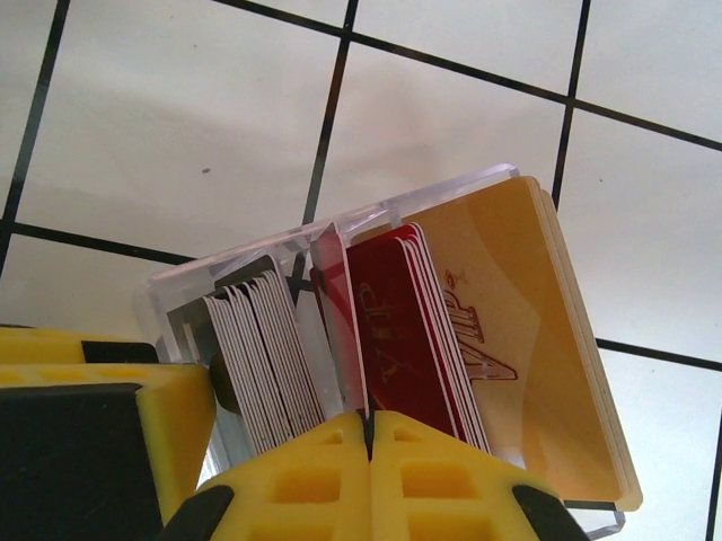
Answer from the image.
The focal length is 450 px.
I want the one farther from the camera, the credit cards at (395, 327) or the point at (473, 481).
credit cards at (395, 327)
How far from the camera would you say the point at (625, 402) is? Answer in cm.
19.1
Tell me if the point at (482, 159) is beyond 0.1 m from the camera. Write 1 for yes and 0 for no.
1
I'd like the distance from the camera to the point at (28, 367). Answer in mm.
88
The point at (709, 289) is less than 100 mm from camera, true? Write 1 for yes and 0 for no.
0
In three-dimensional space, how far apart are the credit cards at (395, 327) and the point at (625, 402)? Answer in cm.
14.0
